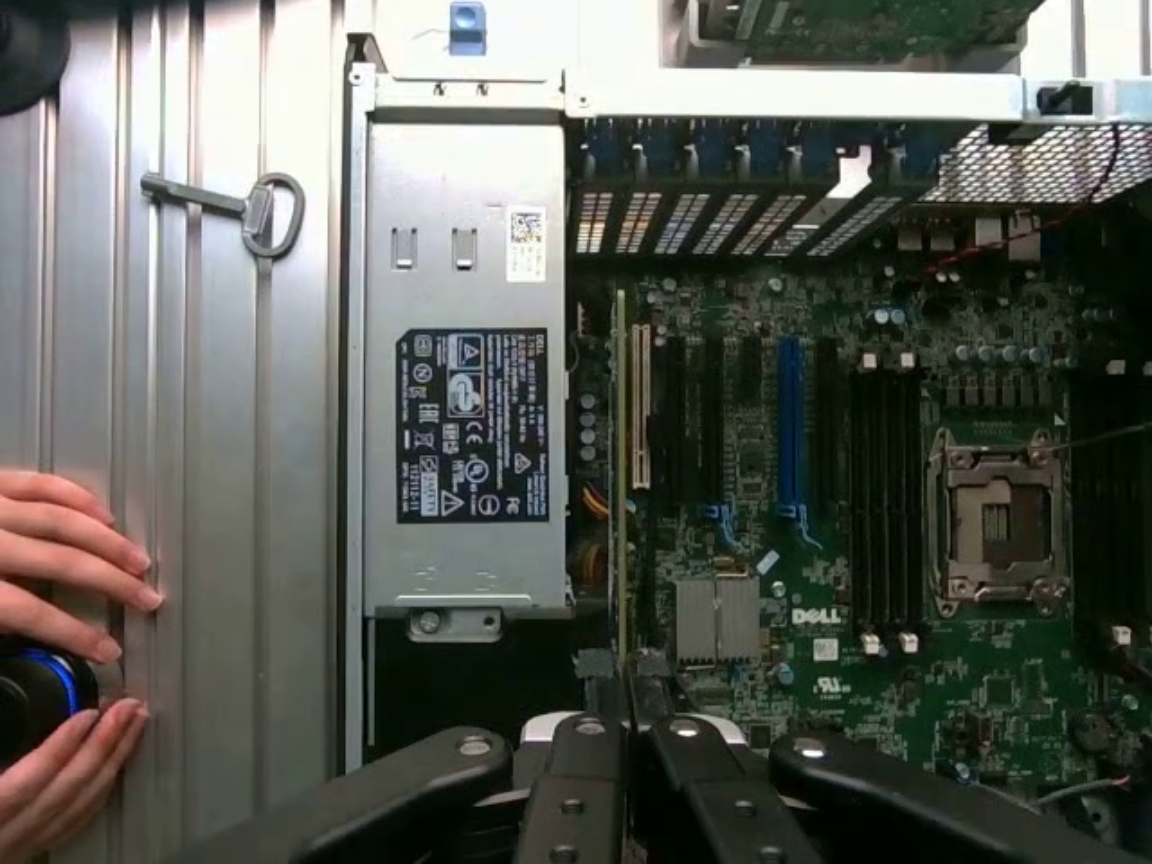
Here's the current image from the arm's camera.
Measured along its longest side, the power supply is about 17 cm.
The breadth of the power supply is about 7 cm.
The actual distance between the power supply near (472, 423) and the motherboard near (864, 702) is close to 28 cm.
